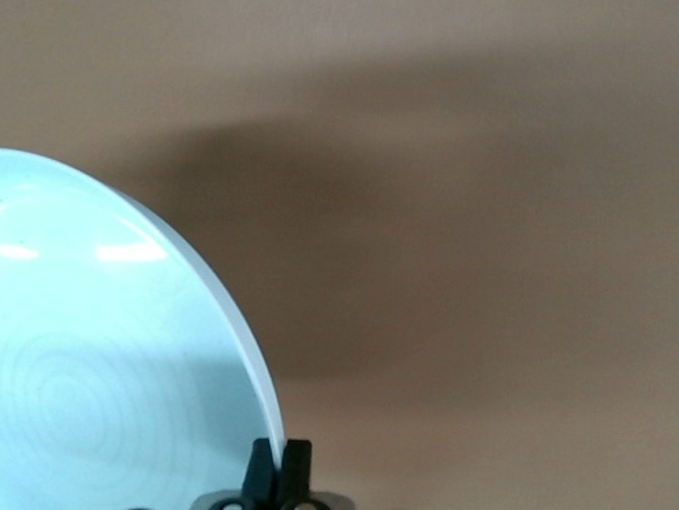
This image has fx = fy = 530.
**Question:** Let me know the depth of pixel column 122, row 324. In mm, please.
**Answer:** 164 millimetres

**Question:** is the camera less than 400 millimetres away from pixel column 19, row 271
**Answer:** yes

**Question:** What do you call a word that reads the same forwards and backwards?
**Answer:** A palindrome

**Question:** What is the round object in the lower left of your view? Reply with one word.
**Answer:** Plate

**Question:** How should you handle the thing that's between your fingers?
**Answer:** Grip its rim firmly but gently, and move it slowly so it doesn't slip or knock against anything.

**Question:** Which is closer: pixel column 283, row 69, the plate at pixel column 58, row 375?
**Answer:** the plate at pixel column 58, row 375

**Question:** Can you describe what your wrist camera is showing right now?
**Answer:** A pale blue, glossy round dish, probably a plate, fills the lower left, with its rim between two black gripper fingers at the bottom. Behind it is a plain brown surface with soft, blurry shadows spreading to the right.

